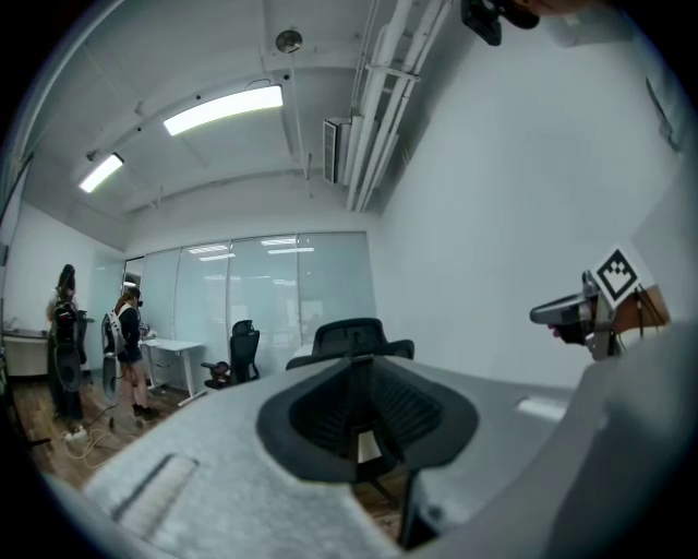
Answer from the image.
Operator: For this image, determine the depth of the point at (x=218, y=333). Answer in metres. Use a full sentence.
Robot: The distance from the camera to the point at (x=218, y=333) is 1.85 meters.
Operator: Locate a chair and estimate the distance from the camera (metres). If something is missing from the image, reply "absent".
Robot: (x=351, y=334), 0.58 meters
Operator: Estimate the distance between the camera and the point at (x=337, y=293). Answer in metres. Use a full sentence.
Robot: The camera is separated from the point at (x=337, y=293) by 2.22 meters.
